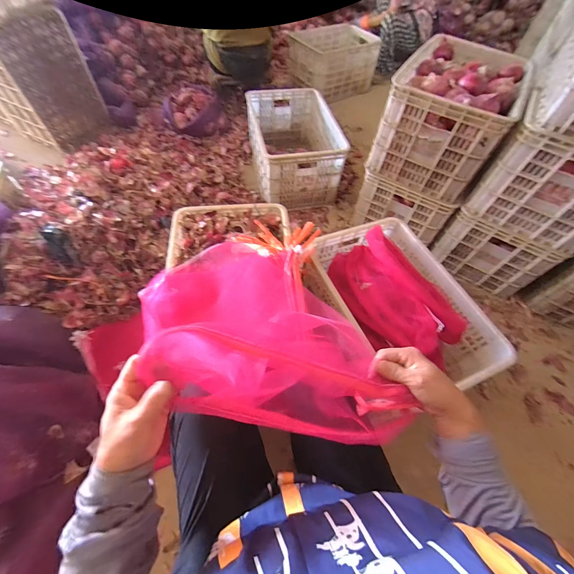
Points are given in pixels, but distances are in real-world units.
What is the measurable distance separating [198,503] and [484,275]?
1.166 m

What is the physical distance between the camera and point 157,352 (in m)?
0.315

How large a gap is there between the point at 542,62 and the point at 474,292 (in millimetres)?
910

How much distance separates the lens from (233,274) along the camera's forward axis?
0.734m

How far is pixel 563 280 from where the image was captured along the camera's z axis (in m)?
0.955

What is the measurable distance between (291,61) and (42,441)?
2.273 m

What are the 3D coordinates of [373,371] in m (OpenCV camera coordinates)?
(0.123, 0.121, 0.397)

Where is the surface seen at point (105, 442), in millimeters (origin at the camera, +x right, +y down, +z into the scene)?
(-190, 163, 289)

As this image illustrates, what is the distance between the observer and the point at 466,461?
0.362 m

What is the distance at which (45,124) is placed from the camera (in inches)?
53.12

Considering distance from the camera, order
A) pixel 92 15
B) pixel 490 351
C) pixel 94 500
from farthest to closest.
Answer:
pixel 92 15 → pixel 490 351 → pixel 94 500

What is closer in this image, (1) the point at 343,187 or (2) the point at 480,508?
(2) the point at 480,508

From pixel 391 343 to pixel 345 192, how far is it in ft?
2.881

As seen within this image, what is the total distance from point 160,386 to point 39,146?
1.903 m

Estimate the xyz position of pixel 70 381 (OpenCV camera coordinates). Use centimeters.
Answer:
(-58.6, 25.6, 75.2)

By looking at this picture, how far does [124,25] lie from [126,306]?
205.7 centimetres

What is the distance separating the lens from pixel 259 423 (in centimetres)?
36.6

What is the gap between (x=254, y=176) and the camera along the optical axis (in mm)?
1519

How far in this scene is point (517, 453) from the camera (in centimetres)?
86.3

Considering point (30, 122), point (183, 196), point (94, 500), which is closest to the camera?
point (94, 500)

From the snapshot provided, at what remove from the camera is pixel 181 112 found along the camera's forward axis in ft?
5.026

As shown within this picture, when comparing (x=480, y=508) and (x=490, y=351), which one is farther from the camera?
(x=490, y=351)

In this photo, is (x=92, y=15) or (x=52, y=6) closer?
(x=52, y=6)
